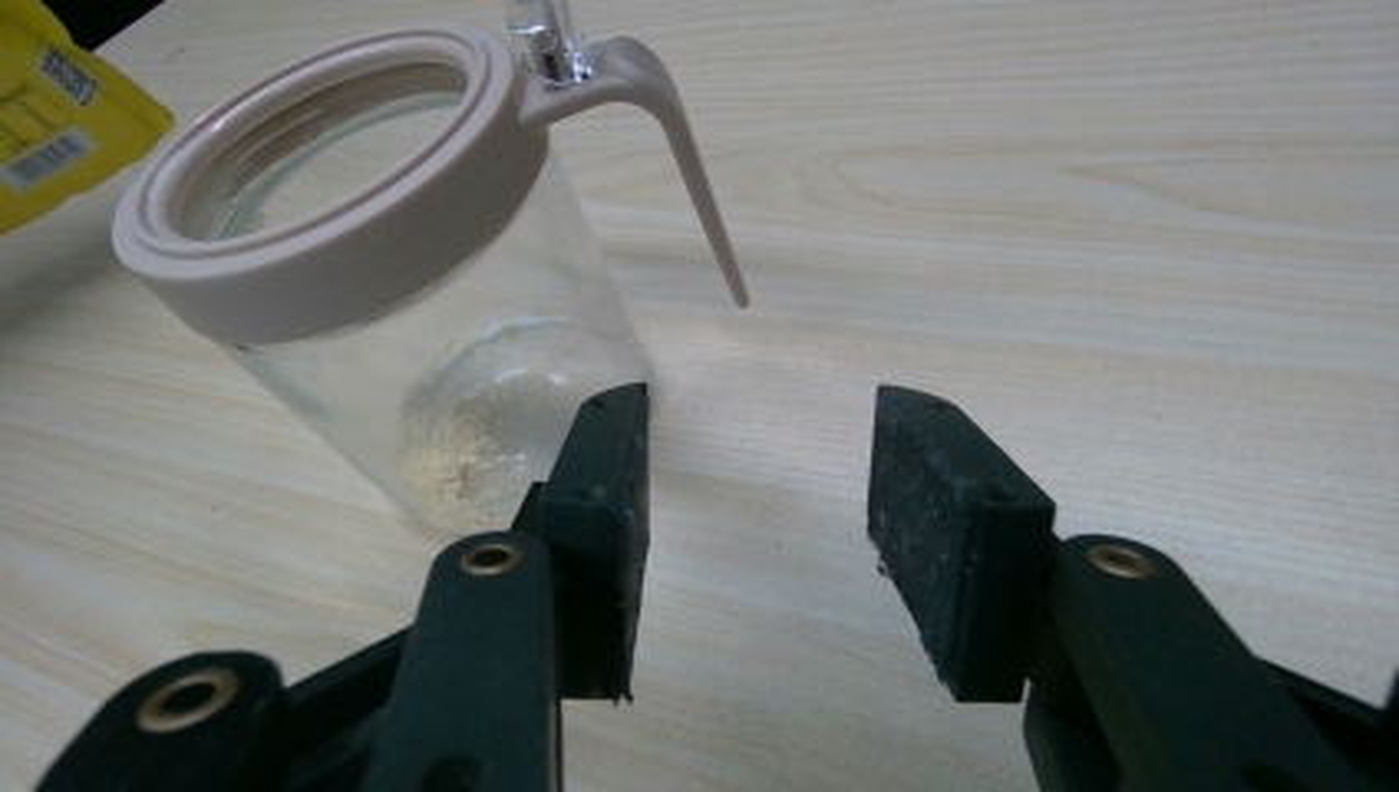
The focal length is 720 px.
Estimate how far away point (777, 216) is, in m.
0.231
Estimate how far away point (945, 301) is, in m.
0.194
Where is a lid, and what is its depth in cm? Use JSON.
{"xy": [351, 123], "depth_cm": 16.3}
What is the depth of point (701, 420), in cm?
18.9
